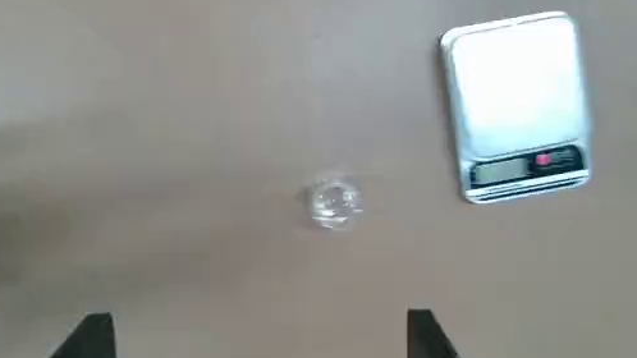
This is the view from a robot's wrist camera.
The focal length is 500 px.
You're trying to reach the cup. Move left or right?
Right.
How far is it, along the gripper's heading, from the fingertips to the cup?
Approx. 42.4 cm.
